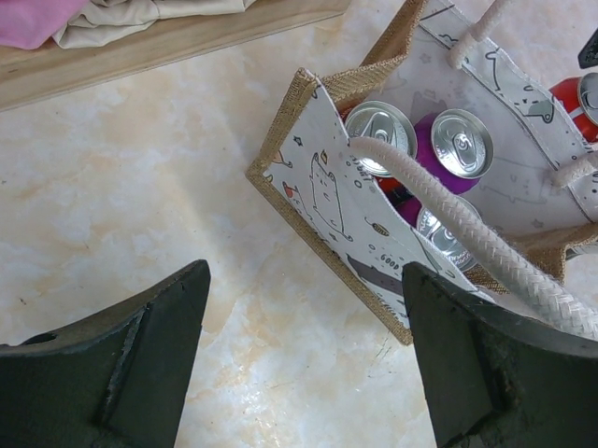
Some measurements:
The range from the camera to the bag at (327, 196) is 9.5 inches.
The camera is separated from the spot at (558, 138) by 10.1 inches.
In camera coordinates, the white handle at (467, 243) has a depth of 4.6 inches.
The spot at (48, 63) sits 10.3 inches from the camera.
